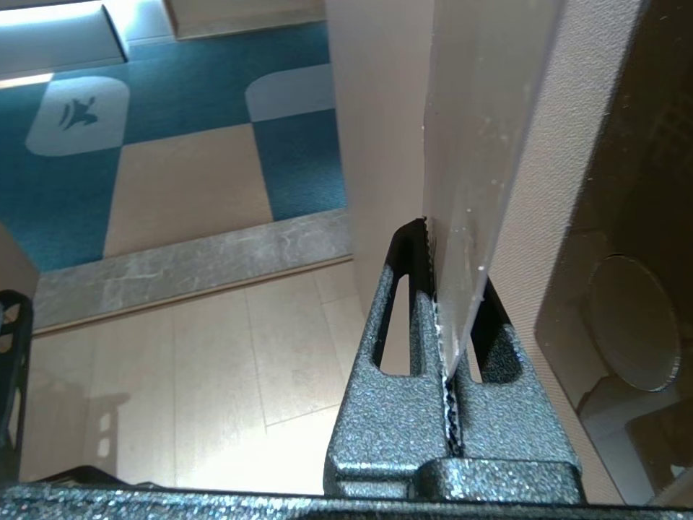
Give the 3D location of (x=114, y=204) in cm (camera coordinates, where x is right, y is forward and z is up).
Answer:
(-79.8, 167.3, 19.4)

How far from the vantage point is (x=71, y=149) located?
6.381 feet

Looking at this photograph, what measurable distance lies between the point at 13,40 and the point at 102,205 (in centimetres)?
130.9

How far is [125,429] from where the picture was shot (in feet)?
3.59

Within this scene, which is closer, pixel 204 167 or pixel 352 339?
pixel 352 339

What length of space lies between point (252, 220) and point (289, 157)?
368 mm

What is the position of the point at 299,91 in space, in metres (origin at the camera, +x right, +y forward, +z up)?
(-0.211, 2.162, 0.774)

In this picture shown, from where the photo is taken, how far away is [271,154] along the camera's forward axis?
1814 mm

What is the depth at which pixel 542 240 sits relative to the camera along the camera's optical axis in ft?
0.60

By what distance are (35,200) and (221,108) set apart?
2.638 feet

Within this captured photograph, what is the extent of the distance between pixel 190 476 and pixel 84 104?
6.170 feet

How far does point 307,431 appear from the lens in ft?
3.43

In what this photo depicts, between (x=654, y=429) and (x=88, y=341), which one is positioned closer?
(x=654, y=429)

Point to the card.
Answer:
(476,144)

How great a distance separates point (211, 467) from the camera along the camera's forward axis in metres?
1.01

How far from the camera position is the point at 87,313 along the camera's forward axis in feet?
4.35

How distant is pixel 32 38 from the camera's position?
2.35 m

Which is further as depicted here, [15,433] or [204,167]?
[204,167]
